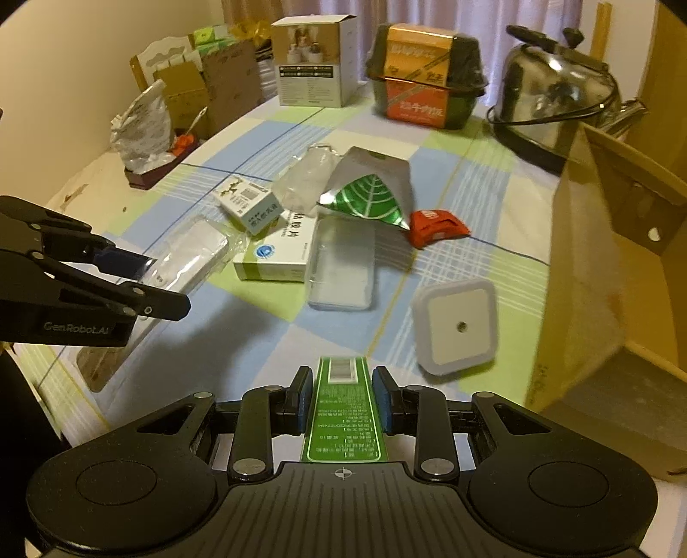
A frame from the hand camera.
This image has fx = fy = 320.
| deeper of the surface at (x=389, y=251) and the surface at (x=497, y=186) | the surface at (x=497, y=186) |
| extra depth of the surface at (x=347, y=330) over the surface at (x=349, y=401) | 15.4 cm |
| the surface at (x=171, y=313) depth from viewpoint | 17.5 cm |
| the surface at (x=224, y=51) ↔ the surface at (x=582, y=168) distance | 129.6 cm |
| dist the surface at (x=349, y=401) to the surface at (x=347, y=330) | 15.4 cm |
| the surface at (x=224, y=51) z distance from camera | 92.1 cm |
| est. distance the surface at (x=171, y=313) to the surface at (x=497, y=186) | 41.2 cm |
